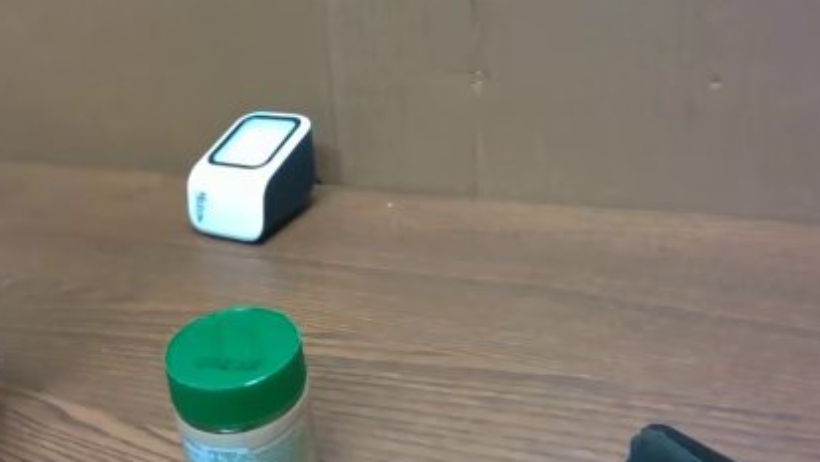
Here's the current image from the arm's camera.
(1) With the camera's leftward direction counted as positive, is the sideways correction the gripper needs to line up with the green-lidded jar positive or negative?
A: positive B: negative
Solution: A
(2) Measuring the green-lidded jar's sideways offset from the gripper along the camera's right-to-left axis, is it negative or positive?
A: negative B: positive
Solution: B
